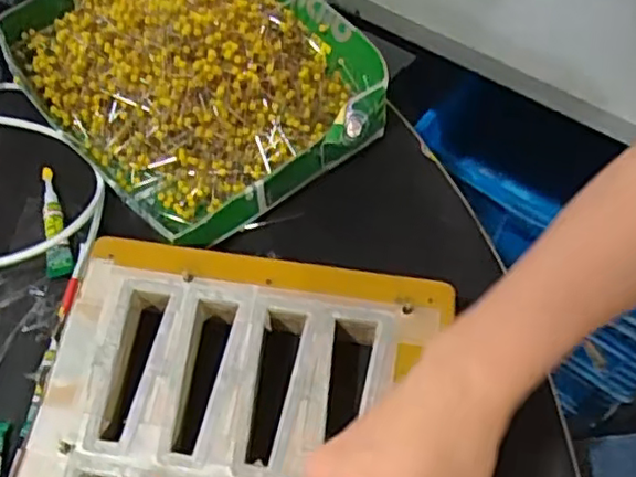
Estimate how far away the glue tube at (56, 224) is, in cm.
49.4
